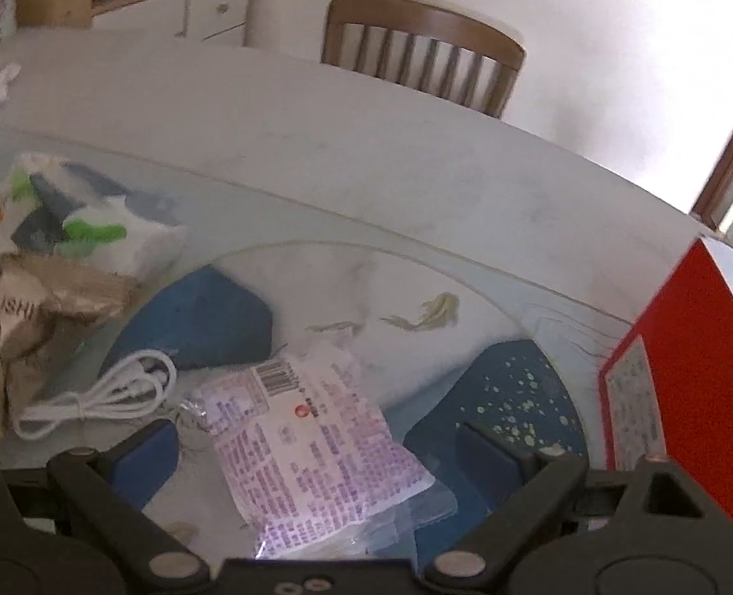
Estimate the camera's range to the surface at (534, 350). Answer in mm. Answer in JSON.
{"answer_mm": 272}
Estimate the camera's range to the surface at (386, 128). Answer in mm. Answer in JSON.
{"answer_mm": 440}
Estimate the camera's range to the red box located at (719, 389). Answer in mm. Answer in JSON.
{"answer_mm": 156}
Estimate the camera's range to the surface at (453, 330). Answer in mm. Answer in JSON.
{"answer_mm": 268}
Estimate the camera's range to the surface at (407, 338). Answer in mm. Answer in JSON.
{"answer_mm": 255}
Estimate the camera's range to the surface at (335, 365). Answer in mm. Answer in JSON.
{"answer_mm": 176}
